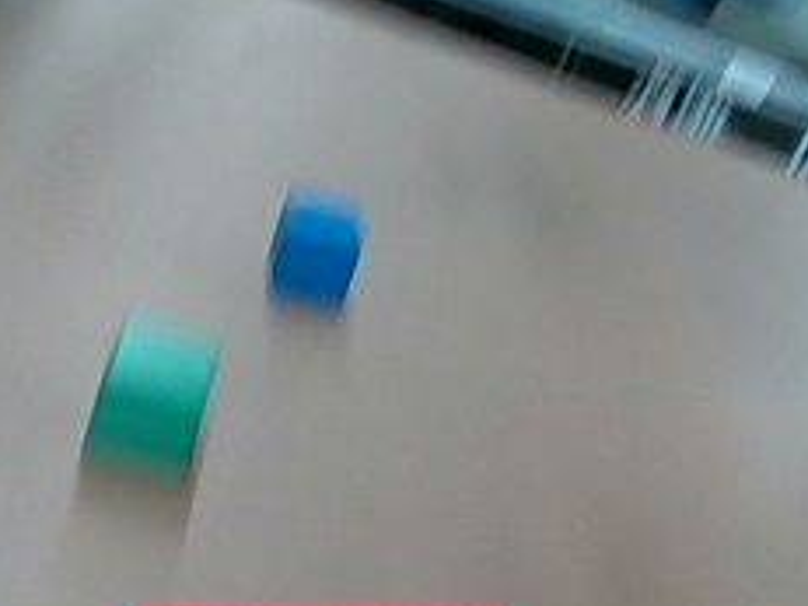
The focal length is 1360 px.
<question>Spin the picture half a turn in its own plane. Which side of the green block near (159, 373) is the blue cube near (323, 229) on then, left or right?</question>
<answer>left</answer>
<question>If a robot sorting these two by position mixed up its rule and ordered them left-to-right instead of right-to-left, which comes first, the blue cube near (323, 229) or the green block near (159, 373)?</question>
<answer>the green block</answer>
